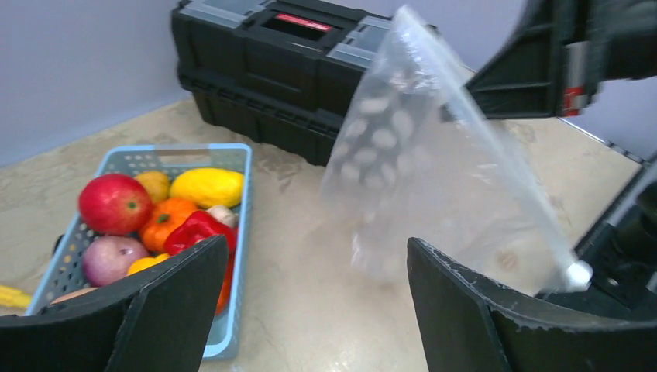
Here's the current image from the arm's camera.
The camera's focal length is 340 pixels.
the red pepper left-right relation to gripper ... left
